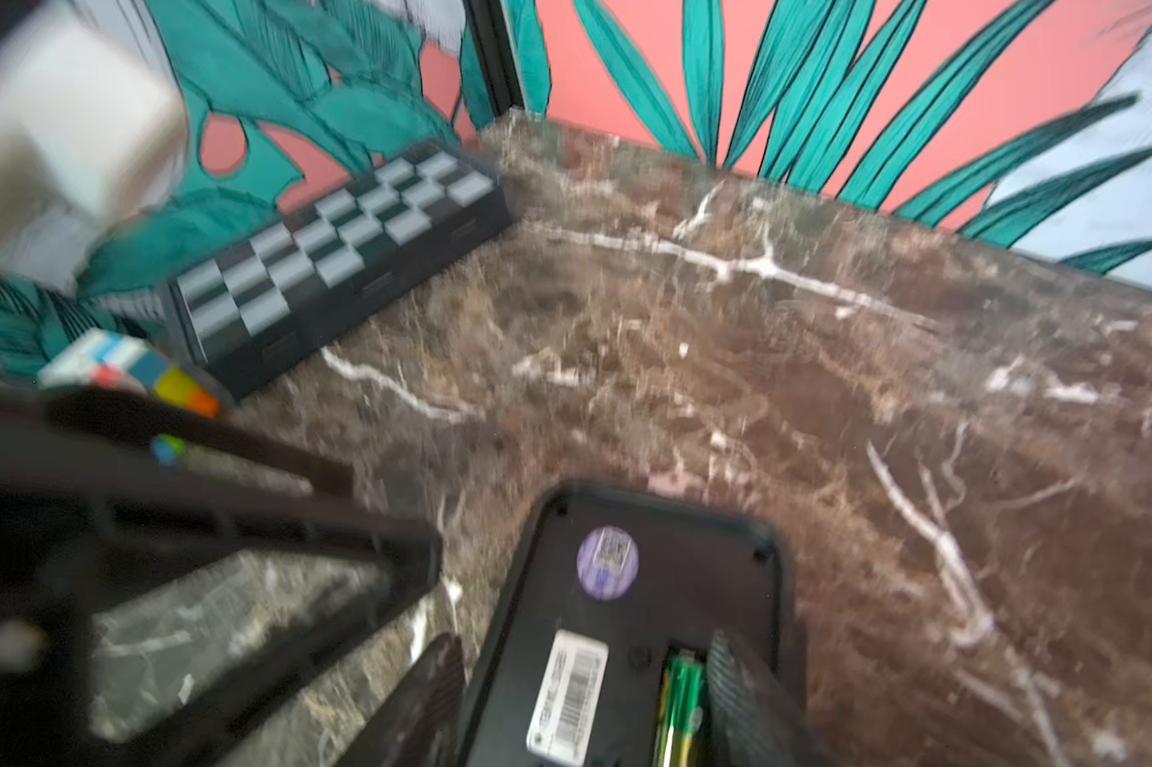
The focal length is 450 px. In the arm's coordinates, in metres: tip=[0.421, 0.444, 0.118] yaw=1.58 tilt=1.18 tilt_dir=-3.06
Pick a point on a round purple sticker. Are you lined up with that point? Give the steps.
Round purple sticker: pixel (608, 553)
Going straight down, the gripper lands at: (616, 705)
Offset right in the image ~ -0.002 m
Offset up in the image ~ 0.045 m
Image right, in the arm's axes = (cos(yaw), sin(yaw)) = (cos(1.58), sin(1.58)) = (-0.009, 1.000)
Image up, in the arm's axes = (-sin(yaw), cos(yaw)) = (-1.000, -0.009)
Move = offset right * image right + offset up * image up = -0.002 * (-0.009, 1.000) + 0.045 * (-1.000, -0.009) = (-0.045, -0.002) m
Target = tip + move = (0.421, 0.444) + (-0.045, -0.002) = (0.376, 0.442) m
Distance to move = sqrt((-0.045)**2 + (-0.002)**2) = 0.045 m
Lined up (within 0.02 m)? 0.045 >= 0.02, so no
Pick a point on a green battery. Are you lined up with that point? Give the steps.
Green battery: pixel (678, 739)
Going straight down, the gripper lands at: (616, 705)
Offset right in the image ~ 0.018 m
Offset up in the image ~ -0.008 m
Image right, in the arm's axes = (cos(yaw), sin(yaw)) = (cos(1.58), sin(1.58)) = (-0.009, 1.000)
Image up, in the arm's axes = (-sin(yaw), cos(yaw)) = (-1.000, -0.009)
Move = offset right * image right + offset up * image up = 0.018 * (-0.009, 1.000) + (-0.008) * (-1.000, -0.009) = (0.008, 0.018) m
Target = tip + move = (0.421, 0.444) + (0.008, 0.018) = (0.429, 0.462) m
Distance to move = sqrt(0.008**2 + 0.018**2) = 0.01970 m
Lined up (within 0.02 m)? 0.01970 < 0.02, so yes
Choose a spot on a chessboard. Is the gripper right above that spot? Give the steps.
Chessboard: pixel (264, 302)
Going straight down, the gripper lands at: (616, 705)
Offset right in the image ~ -0.227 m
Offset up in the image ~ 0.214 m
Image right, in the arm's axes = (cos(yaw), sin(yaw)) = (cos(1.58), sin(1.58)) = (-0.009, 1.000)
Image up, in the arm's axes = (-sin(yaw), cos(yaw)) = (-1.000, -0.009)
Move = offset right * image right + offset up * image up = -0.227 * (-0.009, 1.000) + 0.214 * (-1.000, -0.009) = (-0.212, -0.229) m
Target = tip + move = (0.421, 0.444) + (-0.212, -0.229) = (0.209, 0.215) m
Distance to move = sqrt((-0.212)**2 + (-0.229)**2) = 0.312 m
Lined up (within 0.02 m)? 0.312 >= 0.02, so no
